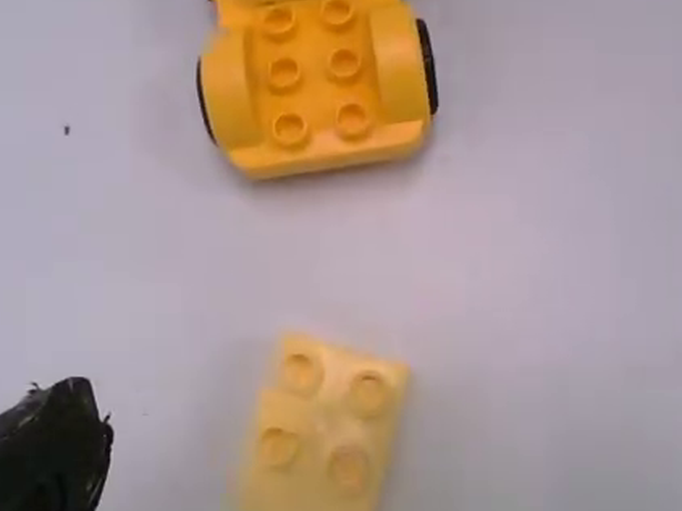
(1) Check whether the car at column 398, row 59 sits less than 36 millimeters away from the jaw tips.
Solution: No.
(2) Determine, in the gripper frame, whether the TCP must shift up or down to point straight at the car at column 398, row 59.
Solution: Up.
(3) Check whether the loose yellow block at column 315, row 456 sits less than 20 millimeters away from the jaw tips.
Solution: No.
